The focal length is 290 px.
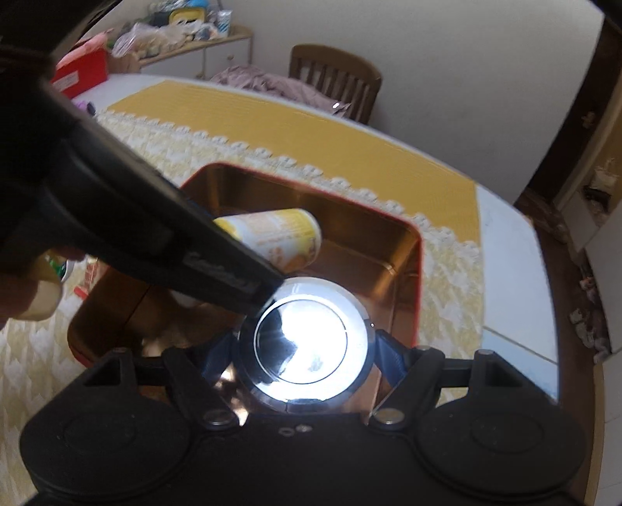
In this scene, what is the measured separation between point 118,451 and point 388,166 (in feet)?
1.331

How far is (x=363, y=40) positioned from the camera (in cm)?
81.0

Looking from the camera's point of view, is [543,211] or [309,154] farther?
[543,211]

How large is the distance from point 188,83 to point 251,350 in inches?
24.36

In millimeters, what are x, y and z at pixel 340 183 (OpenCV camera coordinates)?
(41, -97, 330)

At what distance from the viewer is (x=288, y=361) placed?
0.124m

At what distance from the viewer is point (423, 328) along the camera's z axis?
22.7cm

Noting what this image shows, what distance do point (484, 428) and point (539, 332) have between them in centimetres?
30.7

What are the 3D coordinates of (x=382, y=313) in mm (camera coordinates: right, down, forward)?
(62, 38, 224)

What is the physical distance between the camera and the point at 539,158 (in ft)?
2.628

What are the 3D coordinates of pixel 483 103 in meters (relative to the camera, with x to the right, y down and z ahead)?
(0.649, -0.593, 0.786)

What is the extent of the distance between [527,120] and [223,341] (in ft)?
3.938

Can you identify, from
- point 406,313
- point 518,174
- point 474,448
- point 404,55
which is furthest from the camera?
point 518,174

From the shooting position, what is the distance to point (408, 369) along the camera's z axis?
0.095m

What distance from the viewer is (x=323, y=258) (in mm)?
249

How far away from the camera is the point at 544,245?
64.51 inches

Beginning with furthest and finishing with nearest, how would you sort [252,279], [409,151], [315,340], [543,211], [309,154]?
[543,211] → [409,151] → [309,154] → [315,340] → [252,279]

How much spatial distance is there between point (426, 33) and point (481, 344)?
3.388 feet

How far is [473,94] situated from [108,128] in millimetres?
1100

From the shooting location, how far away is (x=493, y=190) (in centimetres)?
99.9

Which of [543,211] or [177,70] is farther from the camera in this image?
[543,211]

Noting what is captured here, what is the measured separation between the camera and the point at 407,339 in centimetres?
16.2

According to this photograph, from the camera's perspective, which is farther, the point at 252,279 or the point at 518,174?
the point at 518,174
